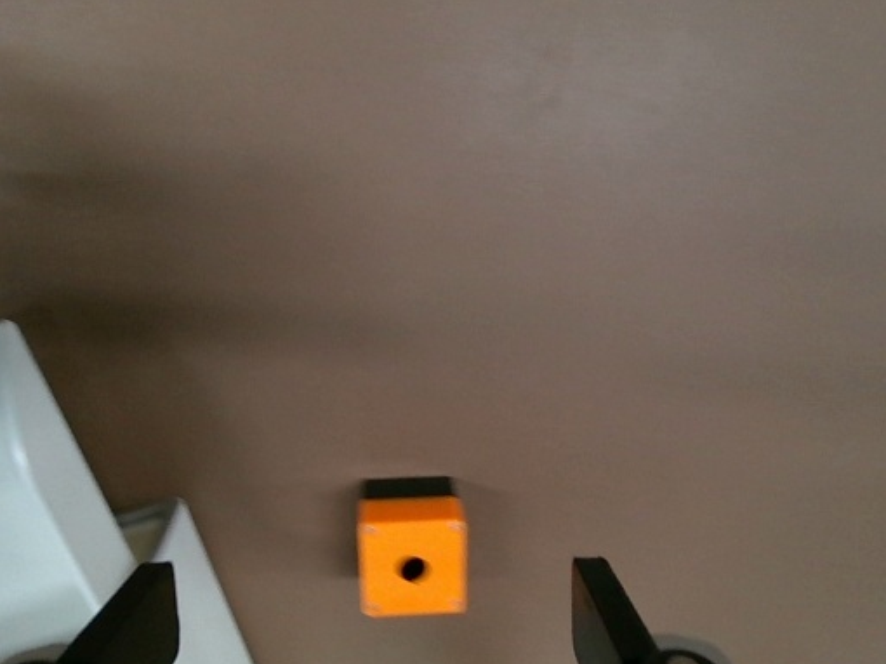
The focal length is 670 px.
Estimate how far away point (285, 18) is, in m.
0.424
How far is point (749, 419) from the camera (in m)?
0.528
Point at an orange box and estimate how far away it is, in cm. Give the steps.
Pixel: (412, 532)
Edge pixels: (412, 478), (412, 614)
Size in pixels = 614 − 478 = 136 px
Physical size ≈ 9.7 cm
Depth = focal length × physical size / size in pixels = 670 × 9.7 / 136 = 47.8 cm
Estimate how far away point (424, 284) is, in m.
0.480
